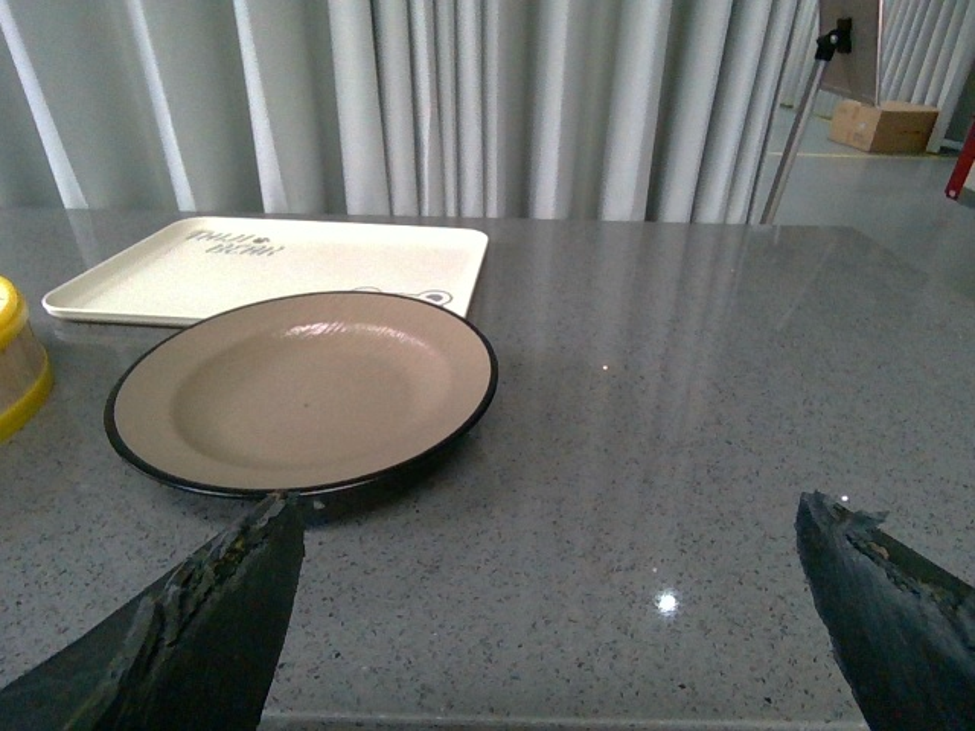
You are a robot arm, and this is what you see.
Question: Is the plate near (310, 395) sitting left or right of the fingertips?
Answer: Left.

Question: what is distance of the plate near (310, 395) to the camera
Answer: 40.0 cm.

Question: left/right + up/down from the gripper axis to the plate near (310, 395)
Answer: Left: 12.6 cm, then down: 14.3 cm.

